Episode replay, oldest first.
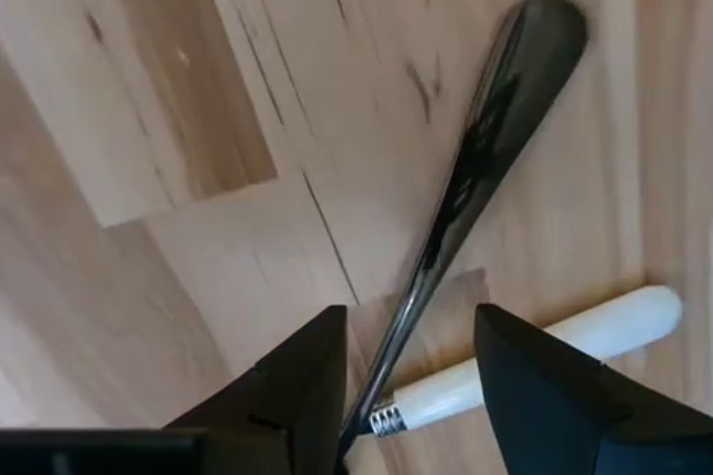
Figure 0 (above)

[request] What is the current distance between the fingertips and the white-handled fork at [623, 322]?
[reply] approx. 7 centimeters
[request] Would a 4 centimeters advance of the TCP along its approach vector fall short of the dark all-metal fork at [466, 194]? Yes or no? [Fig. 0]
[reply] no
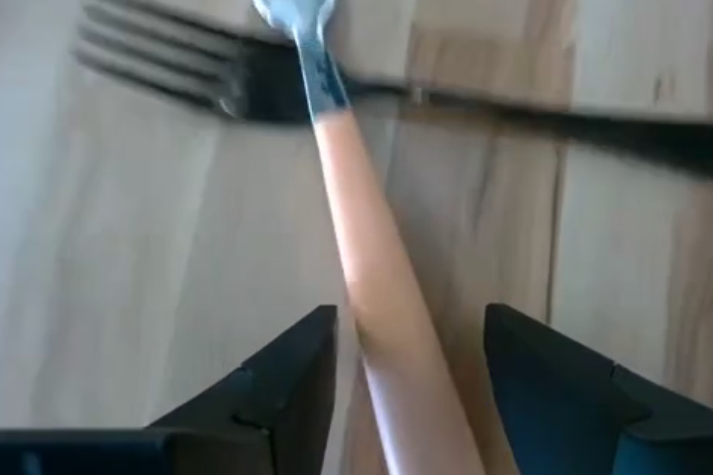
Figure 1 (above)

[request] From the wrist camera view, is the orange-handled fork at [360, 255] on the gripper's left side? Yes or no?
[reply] yes
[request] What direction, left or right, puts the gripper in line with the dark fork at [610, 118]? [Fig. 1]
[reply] right
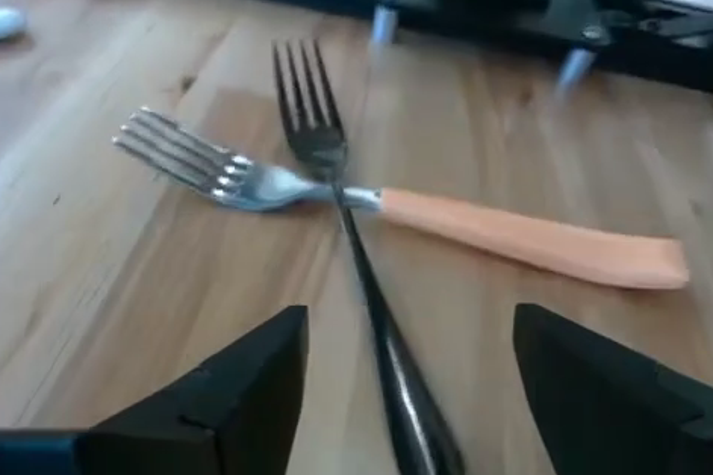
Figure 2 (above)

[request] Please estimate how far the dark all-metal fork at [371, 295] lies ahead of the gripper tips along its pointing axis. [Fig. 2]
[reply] approx. 4 centimeters
